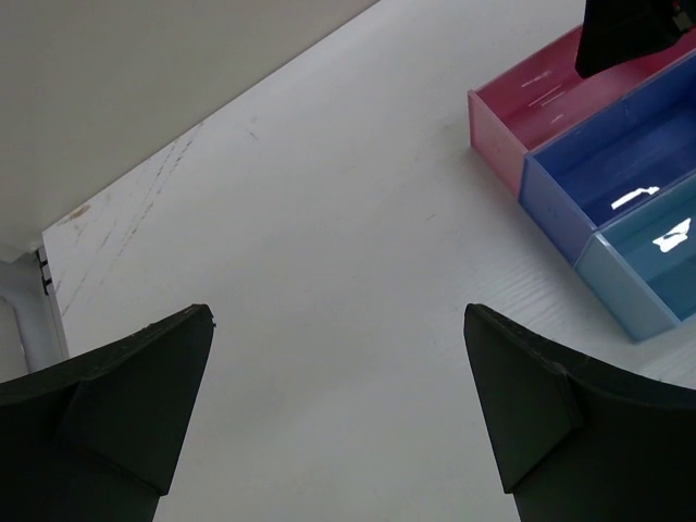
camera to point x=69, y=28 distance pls about 375 mm
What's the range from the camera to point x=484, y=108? about 329 mm
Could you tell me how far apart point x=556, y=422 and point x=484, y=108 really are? about 297 mm
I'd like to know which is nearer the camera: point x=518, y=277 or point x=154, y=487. point x=154, y=487
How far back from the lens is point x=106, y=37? about 394 mm
